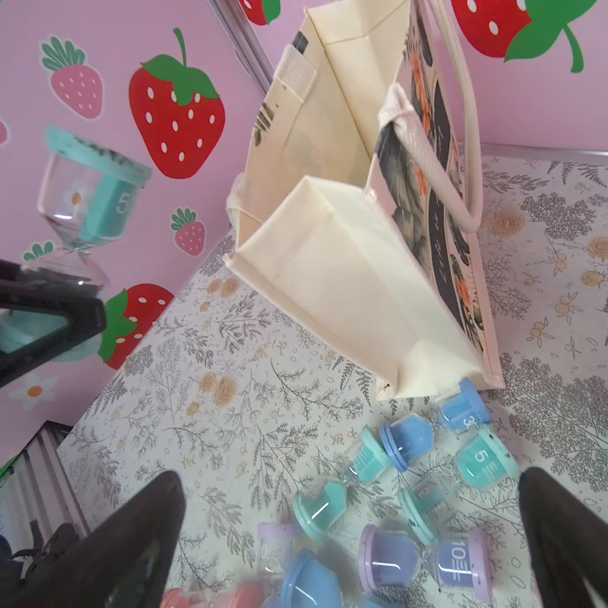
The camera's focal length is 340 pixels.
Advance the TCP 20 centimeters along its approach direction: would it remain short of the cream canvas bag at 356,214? no
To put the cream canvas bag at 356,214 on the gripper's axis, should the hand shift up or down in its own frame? up
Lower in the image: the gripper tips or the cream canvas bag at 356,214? the gripper tips
